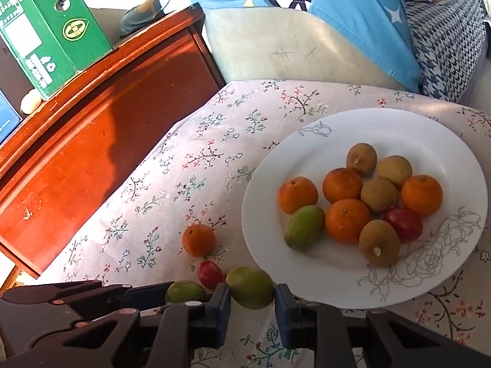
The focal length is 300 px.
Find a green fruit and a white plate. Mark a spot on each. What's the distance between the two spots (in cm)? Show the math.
Green fruit: at (251, 286), depth ≈ 13.8 cm
White plate: at (332, 273), depth ≈ 19.9 cm
Offset in the image plane ≈ 5.6 cm
Depth offset = 19.9 - 13.8 = 6.1 cm
Total distance = √(offset in the image plane² + depth offset²) = √(5.6² + 6.1²) = 8.3 cm
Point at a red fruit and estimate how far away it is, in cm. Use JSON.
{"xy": [406, 222], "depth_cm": 18.3}
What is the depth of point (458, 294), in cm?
15.9
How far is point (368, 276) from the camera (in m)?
0.185
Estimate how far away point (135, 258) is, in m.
0.307
